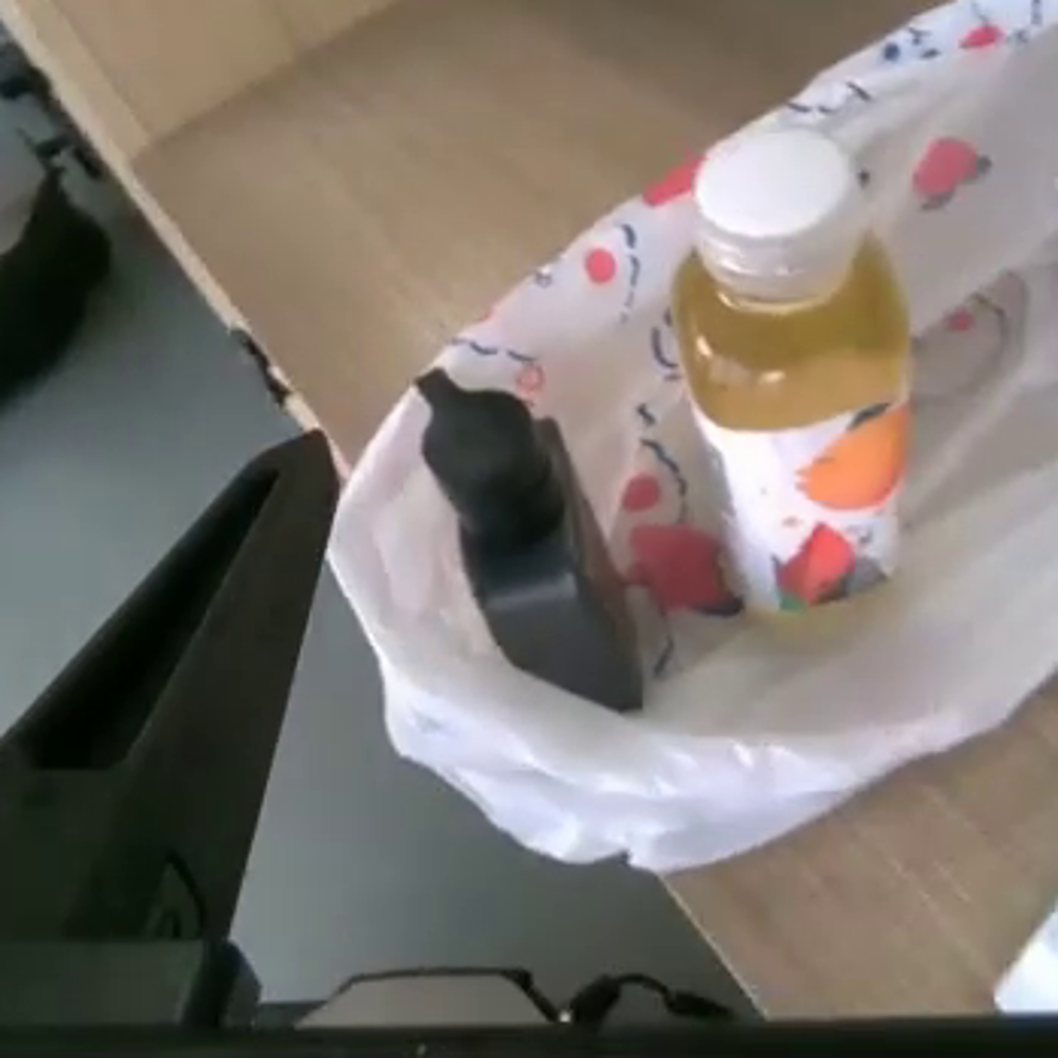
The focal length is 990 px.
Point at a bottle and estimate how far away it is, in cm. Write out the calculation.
Pixel: (544, 583)
Opposite edges: (465, 568), (591, 516)
Size in the image = √((591 - 465)² + (568 - 516)²) = 136 px
Real size ≈ 4.0 cm
Depth = focal length × real size / size in the image = 990 × 4.0 / 136 = 29.1 cm
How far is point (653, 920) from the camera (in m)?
0.975
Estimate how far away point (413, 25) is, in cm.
70.7
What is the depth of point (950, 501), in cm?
36.9
